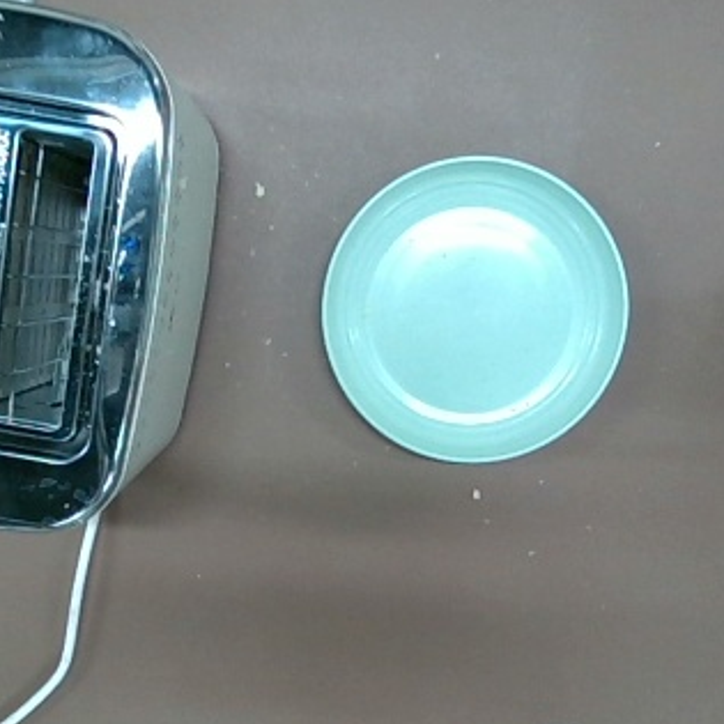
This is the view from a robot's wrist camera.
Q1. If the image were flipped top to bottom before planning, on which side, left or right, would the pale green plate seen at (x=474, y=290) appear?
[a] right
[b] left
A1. [a]

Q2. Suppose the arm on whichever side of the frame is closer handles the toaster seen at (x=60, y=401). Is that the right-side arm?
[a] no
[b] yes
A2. [a]

